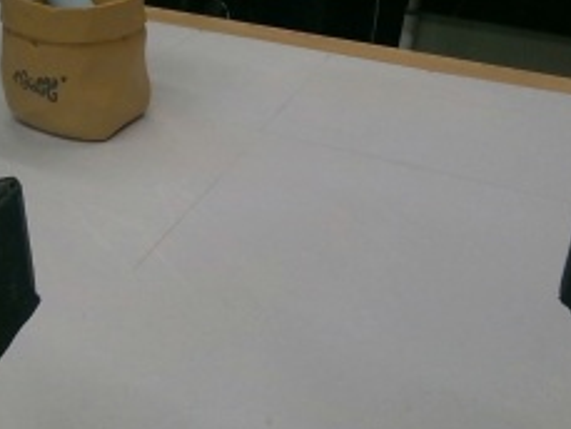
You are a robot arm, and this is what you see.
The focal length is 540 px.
farther from camera (the point at x=240, y=305 vs the point at x=562, y=240)	The point at x=562, y=240.
3D distance between the pot located at x=73, y=56 and the point at x=494, y=377	239 mm.
nearer item, the point at x=532, y=270 vs the point at x=265, y=8	The point at x=532, y=270.
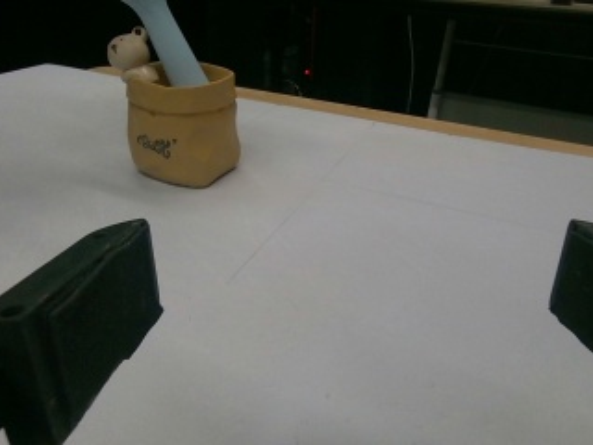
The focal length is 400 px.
farther from camera (the narrow handle located at x=164, y=43 vs the point at x=340, y=334)	The narrow handle located at x=164, y=43.
3D distance between the point at x=512, y=26 and the narrow handle located at x=164, y=43	1512 mm.
nearer item, the point at x=493, y=330 vs the point at x=275, y=121	The point at x=493, y=330.
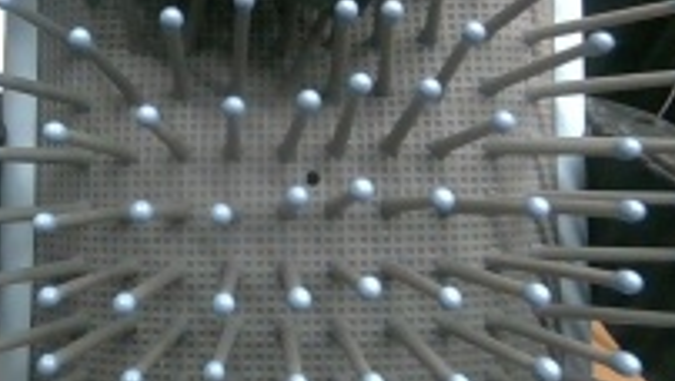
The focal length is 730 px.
3D distance between the bristle bed located at x=305, y=222 and the point at x=529, y=111	29 mm.
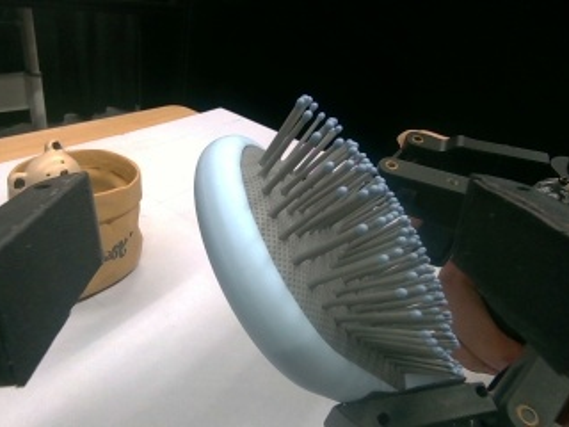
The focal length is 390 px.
3D distance between the hairbrush located at x=237, y=258 and the point at x=280, y=404	176 mm.
